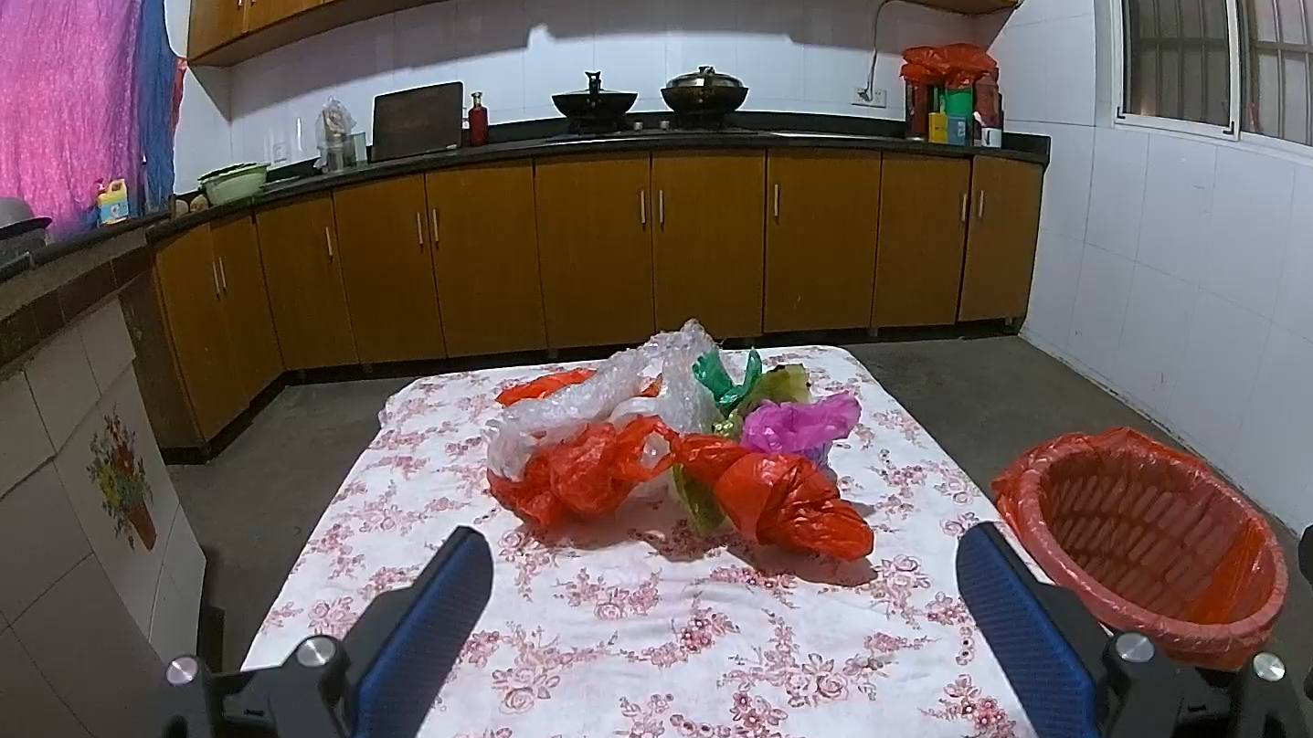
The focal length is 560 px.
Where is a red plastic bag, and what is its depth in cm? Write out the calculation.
Location: (586, 475)
Opposite edges: (572, 438), (607, 514)
Apparent size = √((607 - 572)² + (514 - 438)²) = 84 px
Real size ≈ 5.8 cm
Distance = focal length · real size / apparent size = 560 · 5.8 / 84 = 38.7 cm
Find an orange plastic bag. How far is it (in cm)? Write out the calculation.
Location: (778, 500)
Opposite edges: (694, 479), (862, 518)
Apparent size = √((862 - 694)² + (518 - 479)²) = 172 px
Real size ≈ 11.2 cm
Distance = focal length · real size / apparent size = 560 · 11.2 / 172 = 36.5 cm
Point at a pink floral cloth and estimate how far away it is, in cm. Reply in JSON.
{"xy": [657, 710], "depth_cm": 25.3}
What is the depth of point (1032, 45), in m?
1.771
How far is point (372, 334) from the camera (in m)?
1.710
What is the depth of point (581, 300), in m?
1.819
